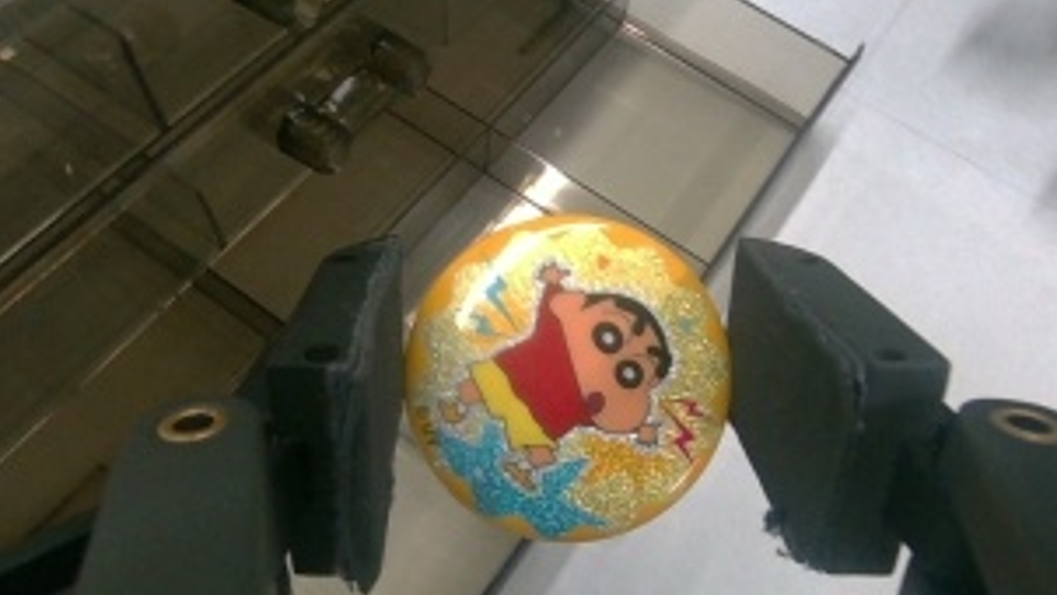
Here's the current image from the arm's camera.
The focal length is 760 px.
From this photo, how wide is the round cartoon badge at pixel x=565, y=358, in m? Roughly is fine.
About 0.04 metres across.
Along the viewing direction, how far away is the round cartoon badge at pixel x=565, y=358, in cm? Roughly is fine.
That's 9 centimetres.
